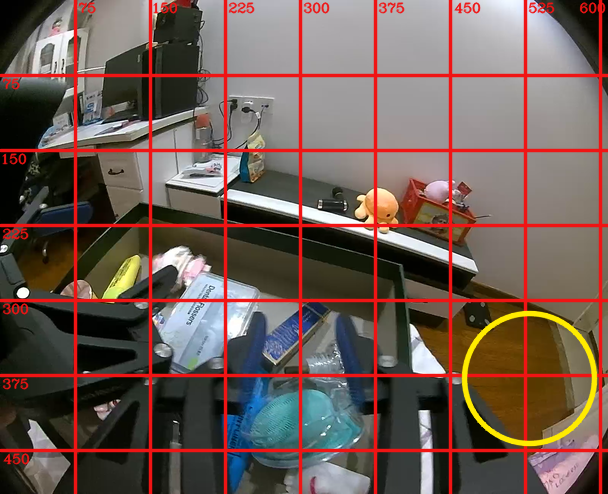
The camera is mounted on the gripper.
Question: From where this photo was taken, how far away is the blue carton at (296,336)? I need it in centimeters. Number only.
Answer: 16.1

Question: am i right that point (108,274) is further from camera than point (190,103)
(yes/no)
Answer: No

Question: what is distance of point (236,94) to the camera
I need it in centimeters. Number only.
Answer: 93.1

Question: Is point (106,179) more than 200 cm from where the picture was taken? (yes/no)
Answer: No

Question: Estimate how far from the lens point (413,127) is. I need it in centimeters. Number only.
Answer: 85.3

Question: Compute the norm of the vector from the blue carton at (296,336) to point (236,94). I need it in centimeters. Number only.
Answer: 121.6

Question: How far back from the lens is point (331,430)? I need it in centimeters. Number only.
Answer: 10.2

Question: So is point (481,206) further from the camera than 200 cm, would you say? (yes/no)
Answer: No

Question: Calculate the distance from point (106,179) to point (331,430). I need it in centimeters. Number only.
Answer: 123.2

